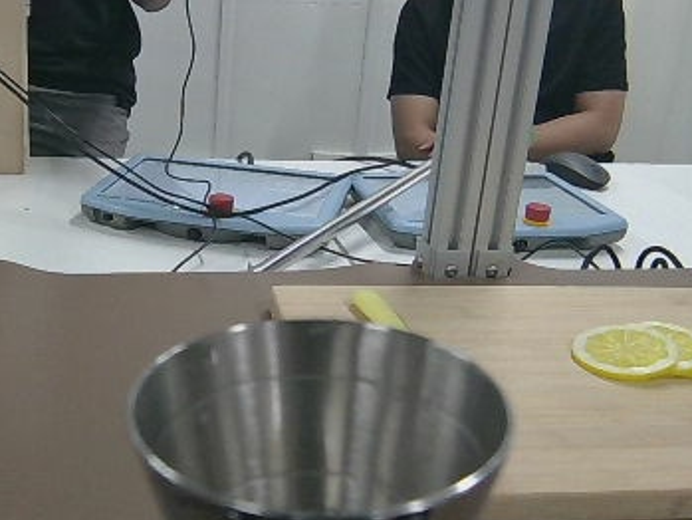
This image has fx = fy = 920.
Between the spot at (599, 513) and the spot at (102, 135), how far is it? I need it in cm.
roughly 123.7 cm
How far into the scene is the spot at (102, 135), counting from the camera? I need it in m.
I'd say 1.516 m.
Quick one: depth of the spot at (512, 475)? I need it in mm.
It's roughly 446 mm from the lens.
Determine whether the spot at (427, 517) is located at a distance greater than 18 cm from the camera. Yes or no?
no
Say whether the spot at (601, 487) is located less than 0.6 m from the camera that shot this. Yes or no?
yes
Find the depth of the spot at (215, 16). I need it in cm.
Looks like 248.2 cm.
